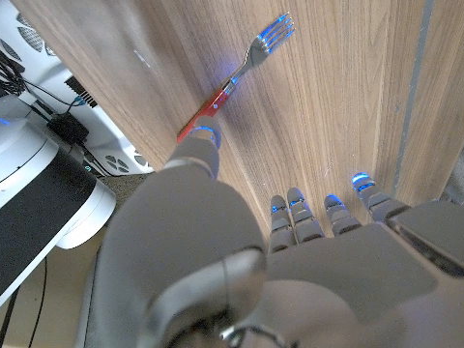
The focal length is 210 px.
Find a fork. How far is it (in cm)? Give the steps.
Pixel: (277, 32)
Edge pixels: (177, 137), (290, 18)
Apparent size = sqrt((290 - 177)**2 + (137 - 18)**2) = 164 px
Real size ~ 19.5 cm
Distance from the camera = focal length * real size / apparent size = 210 * 19.5 / 164 = 25.0 cm
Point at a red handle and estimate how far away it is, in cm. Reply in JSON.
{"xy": [213, 105], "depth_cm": 27.1}
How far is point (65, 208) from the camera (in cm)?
43.1
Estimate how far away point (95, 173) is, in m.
0.939
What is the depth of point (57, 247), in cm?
104.1
